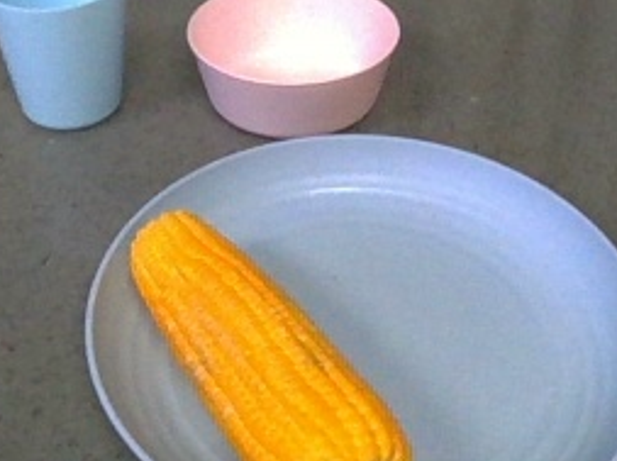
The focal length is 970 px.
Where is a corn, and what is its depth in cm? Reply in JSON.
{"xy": [328, 452], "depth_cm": 31.2}
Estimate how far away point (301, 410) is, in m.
0.32
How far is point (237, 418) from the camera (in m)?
0.34
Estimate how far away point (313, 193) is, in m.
0.48
